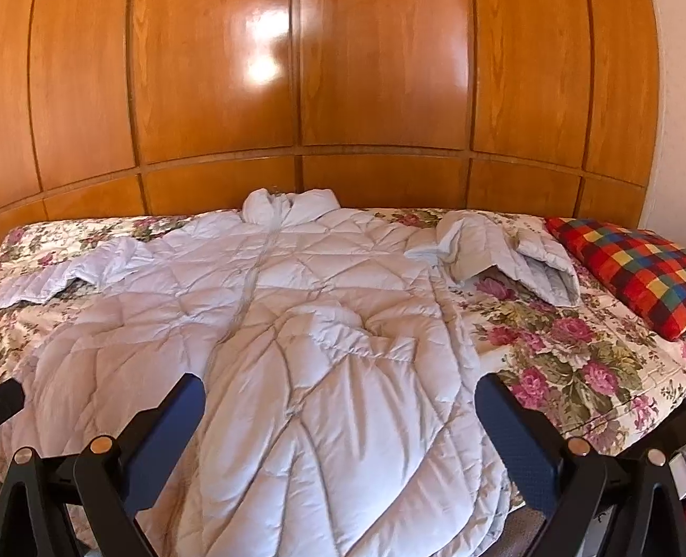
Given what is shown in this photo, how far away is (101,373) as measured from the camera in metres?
0.238

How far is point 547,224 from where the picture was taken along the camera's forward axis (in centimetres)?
64.4

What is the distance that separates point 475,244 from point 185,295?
0.394m

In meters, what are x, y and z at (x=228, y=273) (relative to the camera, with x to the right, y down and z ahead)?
(-0.157, -0.007, 0.431)

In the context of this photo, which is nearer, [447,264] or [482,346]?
[482,346]

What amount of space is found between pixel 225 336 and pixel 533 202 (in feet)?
2.655

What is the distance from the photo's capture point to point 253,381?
229mm

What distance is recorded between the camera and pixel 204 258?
482 millimetres

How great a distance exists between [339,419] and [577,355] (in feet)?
1.004

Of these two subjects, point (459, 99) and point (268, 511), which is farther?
point (459, 99)

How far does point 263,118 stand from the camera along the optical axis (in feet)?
2.064

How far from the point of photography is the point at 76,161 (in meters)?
0.610

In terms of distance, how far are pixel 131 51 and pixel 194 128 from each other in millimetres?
276

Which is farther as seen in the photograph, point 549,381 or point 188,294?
point 188,294

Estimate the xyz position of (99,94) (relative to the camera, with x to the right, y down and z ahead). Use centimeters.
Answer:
(-58.8, -45.4, 53.7)

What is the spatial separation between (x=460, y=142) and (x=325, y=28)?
391 millimetres

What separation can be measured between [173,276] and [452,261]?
1.326ft

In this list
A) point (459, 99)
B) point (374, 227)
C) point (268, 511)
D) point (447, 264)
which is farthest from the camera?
point (459, 99)

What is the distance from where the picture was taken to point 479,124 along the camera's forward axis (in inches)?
25.69

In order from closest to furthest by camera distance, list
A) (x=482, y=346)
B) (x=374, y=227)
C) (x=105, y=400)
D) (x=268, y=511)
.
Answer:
(x=268, y=511)
(x=105, y=400)
(x=482, y=346)
(x=374, y=227)

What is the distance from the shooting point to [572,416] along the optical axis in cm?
24.3

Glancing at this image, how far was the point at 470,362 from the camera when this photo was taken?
253 millimetres

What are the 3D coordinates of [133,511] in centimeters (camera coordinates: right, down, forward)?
(-5.1, 5.7, 5.2)
